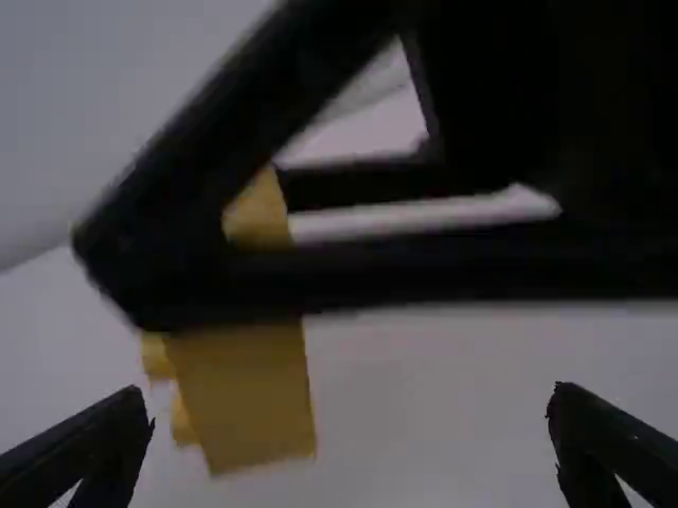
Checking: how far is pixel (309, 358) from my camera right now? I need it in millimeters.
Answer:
around 317 millimetres
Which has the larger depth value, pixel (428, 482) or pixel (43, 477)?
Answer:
pixel (428, 482)
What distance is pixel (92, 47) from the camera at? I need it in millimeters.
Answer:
around 299 millimetres
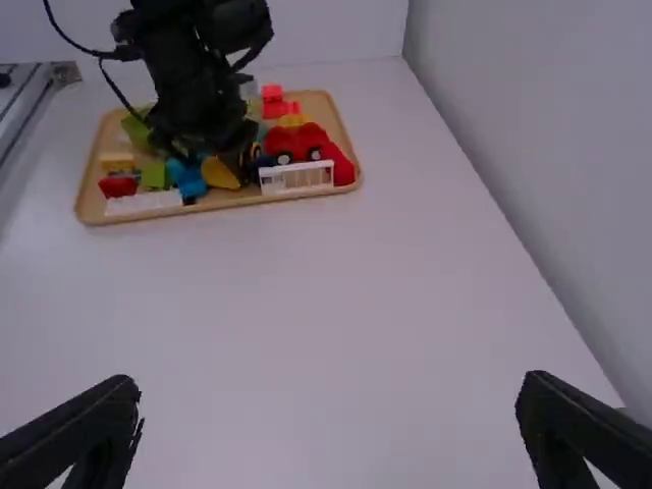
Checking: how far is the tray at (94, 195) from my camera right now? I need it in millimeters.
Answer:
around 533 millimetres
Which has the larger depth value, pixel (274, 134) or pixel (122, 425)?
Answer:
pixel (274, 134)
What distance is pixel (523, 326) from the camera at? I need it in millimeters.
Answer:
around 413 millimetres
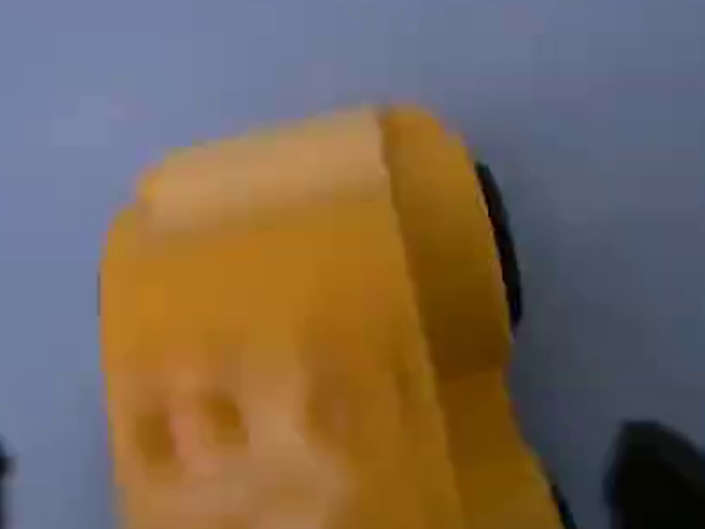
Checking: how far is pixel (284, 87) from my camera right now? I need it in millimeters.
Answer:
around 141 millimetres
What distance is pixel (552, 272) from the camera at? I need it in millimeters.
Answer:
around 130 millimetres
